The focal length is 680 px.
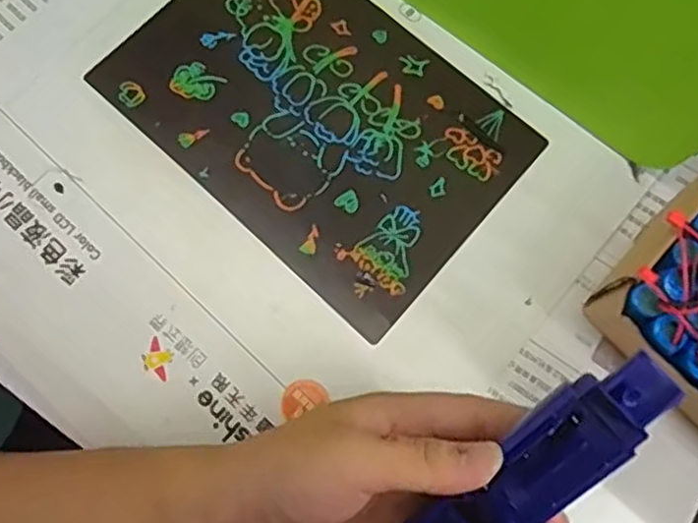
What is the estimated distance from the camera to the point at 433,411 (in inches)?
12.15

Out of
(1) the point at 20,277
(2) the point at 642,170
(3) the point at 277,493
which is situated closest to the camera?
(3) the point at 277,493

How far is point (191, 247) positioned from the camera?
0.347 meters

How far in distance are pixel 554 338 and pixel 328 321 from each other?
11.2cm

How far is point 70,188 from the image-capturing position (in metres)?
0.347

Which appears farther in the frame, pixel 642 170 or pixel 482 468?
pixel 642 170

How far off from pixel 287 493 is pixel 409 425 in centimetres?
6.0

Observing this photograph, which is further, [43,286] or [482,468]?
[43,286]

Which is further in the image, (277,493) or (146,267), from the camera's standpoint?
(146,267)

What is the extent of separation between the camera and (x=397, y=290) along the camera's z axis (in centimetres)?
35.3

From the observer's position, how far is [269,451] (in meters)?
0.289

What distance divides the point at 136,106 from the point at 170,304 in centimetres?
11.0

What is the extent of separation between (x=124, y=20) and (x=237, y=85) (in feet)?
0.250

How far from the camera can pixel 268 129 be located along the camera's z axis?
0.361 meters

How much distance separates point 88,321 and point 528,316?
219mm

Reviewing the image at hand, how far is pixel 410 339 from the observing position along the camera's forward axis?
1.151ft

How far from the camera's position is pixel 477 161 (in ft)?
1.204

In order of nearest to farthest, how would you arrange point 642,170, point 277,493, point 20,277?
point 277,493 → point 20,277 → point 642,170

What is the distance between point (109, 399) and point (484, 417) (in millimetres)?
175

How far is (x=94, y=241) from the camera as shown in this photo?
0.343 metres

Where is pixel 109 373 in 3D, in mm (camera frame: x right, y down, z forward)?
(-118, 53, 336)

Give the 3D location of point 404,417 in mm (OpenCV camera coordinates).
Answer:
(22, 64, 304)

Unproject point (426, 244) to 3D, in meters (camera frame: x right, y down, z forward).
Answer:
(0.039, -0.011, 0.359)
